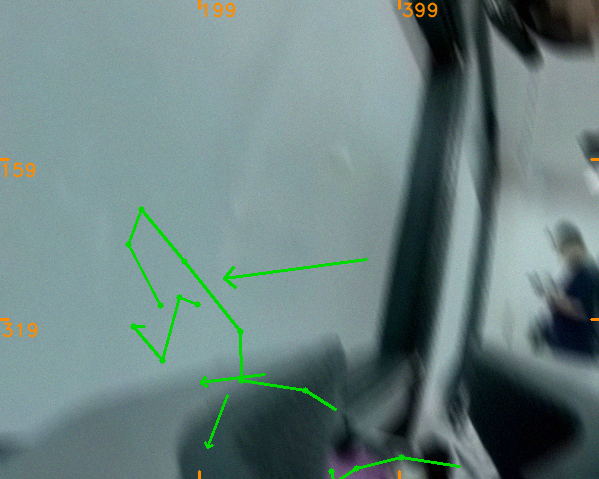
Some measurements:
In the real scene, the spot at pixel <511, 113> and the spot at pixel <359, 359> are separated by 270.9cm, point to point.
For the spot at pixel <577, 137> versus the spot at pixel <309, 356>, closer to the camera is the spot at pixel <309, 356>.
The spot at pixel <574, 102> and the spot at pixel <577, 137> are 63.6cm apart.
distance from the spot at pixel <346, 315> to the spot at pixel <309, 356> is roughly 39.7cm
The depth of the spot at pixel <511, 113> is 193.2cm.
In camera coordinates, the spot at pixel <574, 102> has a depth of 144.9cm.
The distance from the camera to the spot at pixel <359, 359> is 51.4cm.
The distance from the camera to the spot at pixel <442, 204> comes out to 54.2cm.
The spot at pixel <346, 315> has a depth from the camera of 46.6cm.
